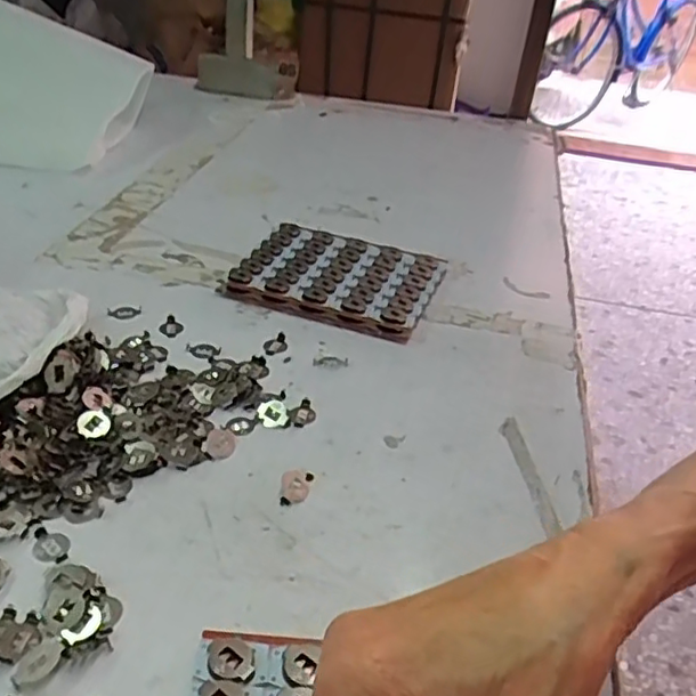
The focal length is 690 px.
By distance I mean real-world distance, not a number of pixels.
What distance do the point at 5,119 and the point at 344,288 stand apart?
0.478 m

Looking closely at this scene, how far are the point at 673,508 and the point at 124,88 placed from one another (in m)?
0.694

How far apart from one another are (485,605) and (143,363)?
30.0cm

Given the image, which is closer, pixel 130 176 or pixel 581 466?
pixel 581 466

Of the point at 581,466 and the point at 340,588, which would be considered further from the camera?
the point at 581,466

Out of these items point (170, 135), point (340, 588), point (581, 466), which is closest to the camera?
point (340, 588)

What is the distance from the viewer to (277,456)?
37.6cm

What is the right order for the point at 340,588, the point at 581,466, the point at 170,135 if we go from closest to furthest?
the point at 340,588, the point at 581,466, the point at 170,135

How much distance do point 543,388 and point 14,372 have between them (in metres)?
0.314

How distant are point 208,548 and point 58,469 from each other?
0.092 metres

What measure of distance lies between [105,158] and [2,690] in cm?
58.4

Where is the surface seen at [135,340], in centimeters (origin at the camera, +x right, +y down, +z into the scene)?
(-14.2, -0.5, 46.0)

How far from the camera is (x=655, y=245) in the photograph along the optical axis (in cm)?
263.7

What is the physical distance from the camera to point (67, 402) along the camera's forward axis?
1.252ft

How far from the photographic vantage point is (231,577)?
12.21 inches

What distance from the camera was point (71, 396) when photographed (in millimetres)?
386

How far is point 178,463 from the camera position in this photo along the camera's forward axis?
366 mm

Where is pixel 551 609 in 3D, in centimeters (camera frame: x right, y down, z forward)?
(5.6, 7.3, 19.2)

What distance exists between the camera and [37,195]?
645 millimetres

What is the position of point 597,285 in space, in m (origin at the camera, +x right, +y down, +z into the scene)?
(0.832, -0.206, 2.351)

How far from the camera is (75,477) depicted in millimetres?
350

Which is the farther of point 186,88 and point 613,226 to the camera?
point 613,226

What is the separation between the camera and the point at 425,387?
1.454 feet
